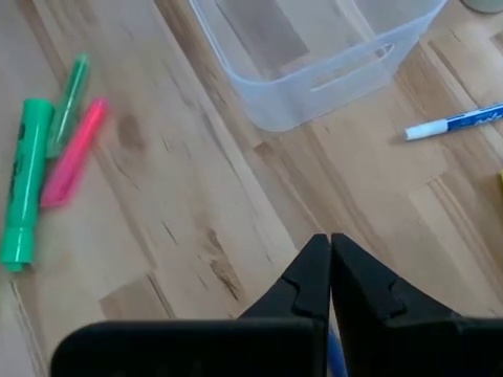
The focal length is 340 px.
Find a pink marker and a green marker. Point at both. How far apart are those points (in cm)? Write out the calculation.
Pink marker: at (61, 182), depth ≈ 23.6 cm
Green marker: at (38, 108), depth ≈ 24.3 cm
Difference in the image plane ≈ 5.8 cm
Depth difference = 24.3 − 23.6 = 0.7 cm
Distance = √(difference in the image plane² + depth difference²) = √(5.8² + 0.7²) = 5.8 cm
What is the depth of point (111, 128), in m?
0.256
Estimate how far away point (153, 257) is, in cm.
23.2
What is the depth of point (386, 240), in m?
0.236
